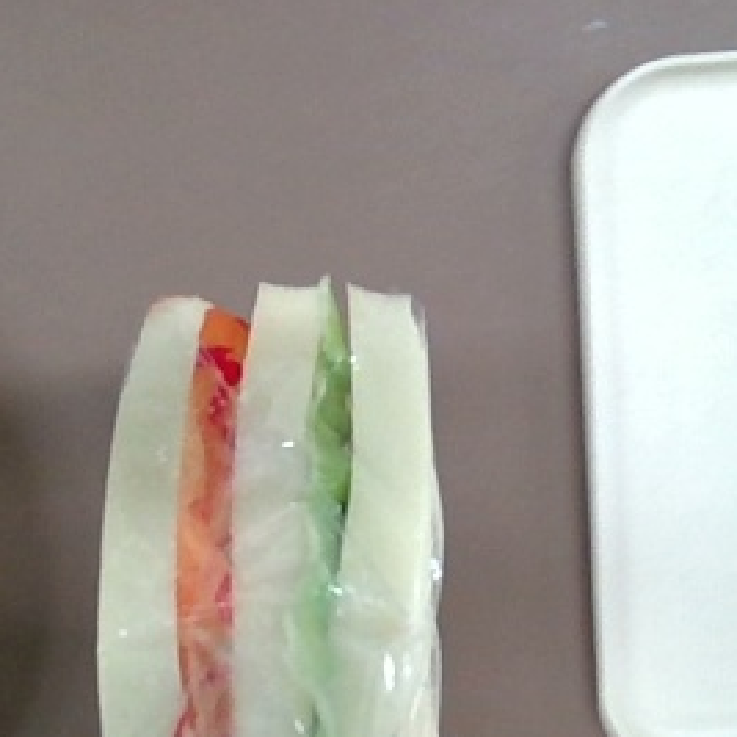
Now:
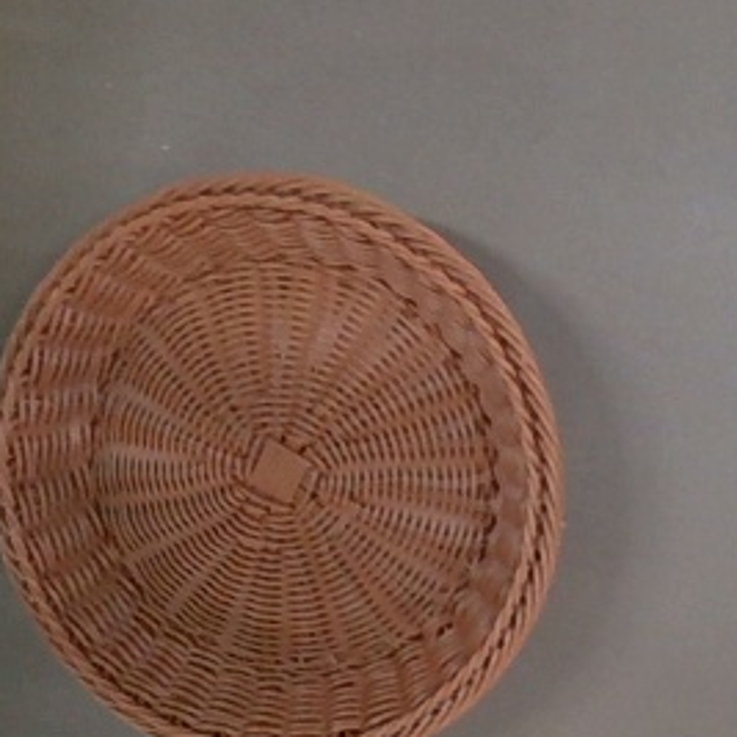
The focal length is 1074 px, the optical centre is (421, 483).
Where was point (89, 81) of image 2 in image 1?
out of view
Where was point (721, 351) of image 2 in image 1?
[34, 196]
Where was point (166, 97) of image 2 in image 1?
out of view
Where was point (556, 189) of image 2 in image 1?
out of view
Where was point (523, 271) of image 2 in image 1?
out of view
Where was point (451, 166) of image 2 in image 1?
out of view
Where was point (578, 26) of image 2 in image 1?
out of view
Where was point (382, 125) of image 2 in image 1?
out of view
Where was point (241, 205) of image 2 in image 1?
out of view
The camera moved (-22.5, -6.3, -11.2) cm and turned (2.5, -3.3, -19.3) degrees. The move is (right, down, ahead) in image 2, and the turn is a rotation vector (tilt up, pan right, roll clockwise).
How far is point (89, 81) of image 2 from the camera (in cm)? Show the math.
Match in image 1: out of view, so can't triangulate
Depth by eye ≈ 55.6 cm
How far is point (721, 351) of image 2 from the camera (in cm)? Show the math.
Match in image 1: (34, 196)
Lens distortion: small
Corrected for the turn = (34, 196) rotated by (-2.5, 3.3, 19.3) degrees = (210, 151)
Shift in x = 210 - 721 = -511 px
Pixels from centre = 210 - 421 = -211 px
Depth = (focal length · move right - pixels from centre · move ahead) / shift = (1074 · (-22.5) - (-211) · (-11.2)) / (-511) = (-24165 - 2363.2) / (-511) = -26528.2 / (-511) = 51.9 cm
